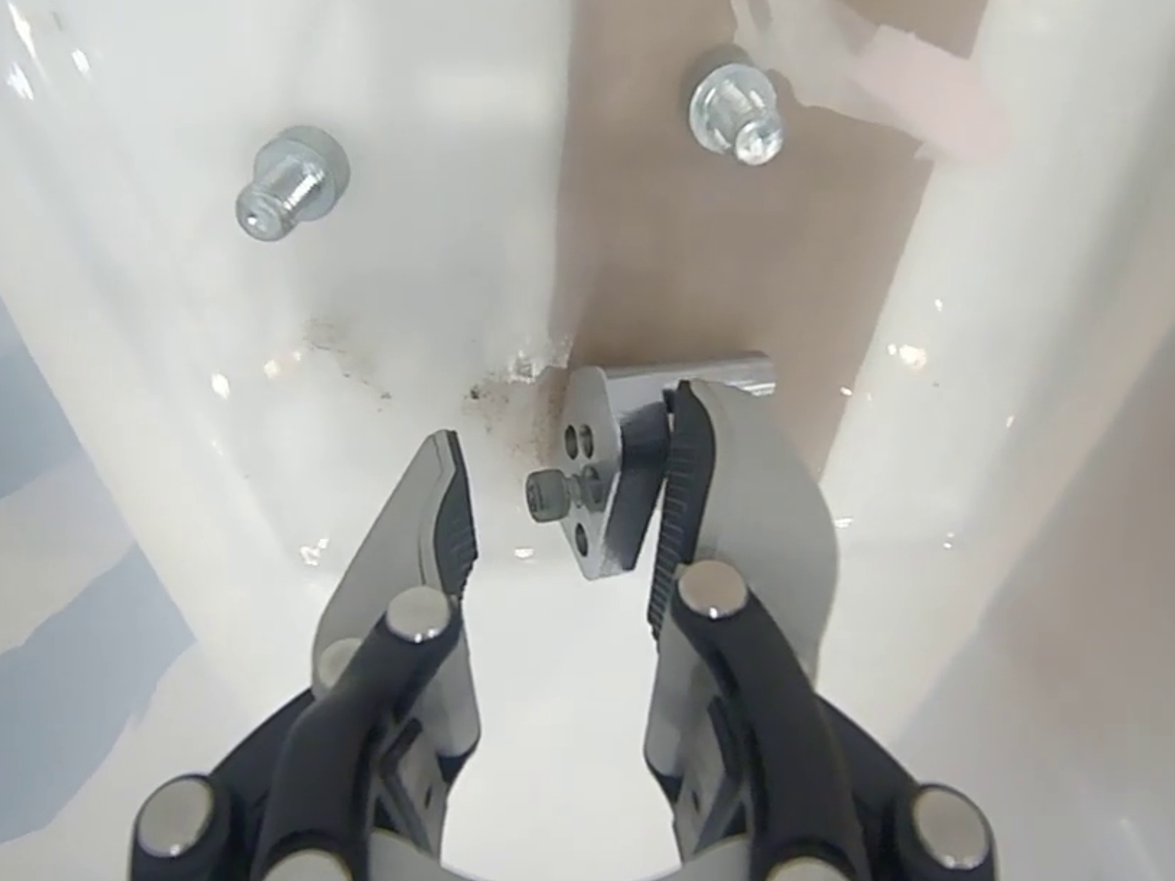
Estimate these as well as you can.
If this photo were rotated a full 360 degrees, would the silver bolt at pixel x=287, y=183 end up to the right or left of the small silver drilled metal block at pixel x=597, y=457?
left
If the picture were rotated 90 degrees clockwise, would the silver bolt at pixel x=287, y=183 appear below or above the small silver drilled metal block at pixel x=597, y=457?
above
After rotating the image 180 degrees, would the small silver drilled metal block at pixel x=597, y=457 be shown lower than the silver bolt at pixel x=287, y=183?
no
